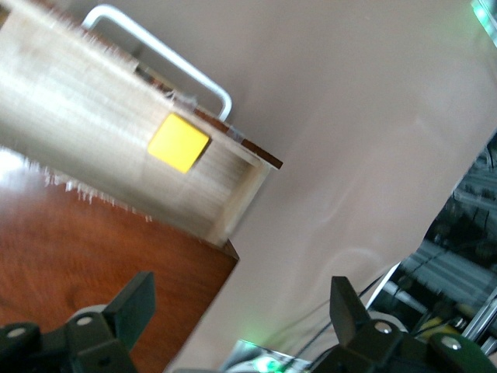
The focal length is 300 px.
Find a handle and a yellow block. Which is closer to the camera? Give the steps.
Handle: at (214, 88), depth ≈ 48.8 cm
Yellow block: at (178, 143), depth ≈ 33.2 cm
Depths: 33.2 < 48.8
Closer: yellow block
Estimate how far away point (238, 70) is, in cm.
49.2
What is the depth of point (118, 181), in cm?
36.1
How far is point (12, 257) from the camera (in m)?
0.270
